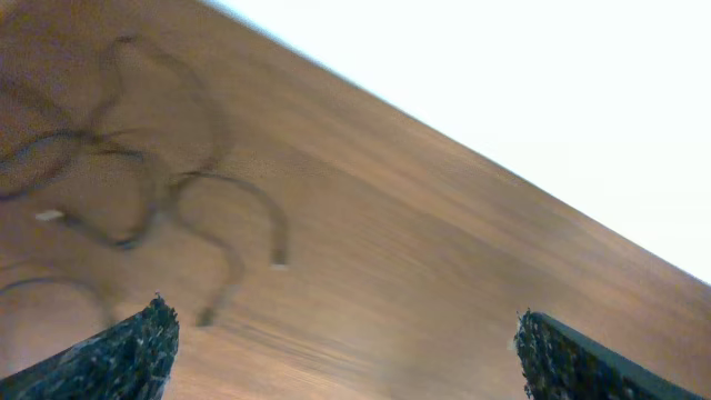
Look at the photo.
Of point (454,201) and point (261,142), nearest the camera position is point (261,142).
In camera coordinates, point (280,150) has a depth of 20.5 inches.
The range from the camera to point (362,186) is 21.6 inches.
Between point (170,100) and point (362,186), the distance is 11.5 inches.
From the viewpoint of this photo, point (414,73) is 21.1 inches away.
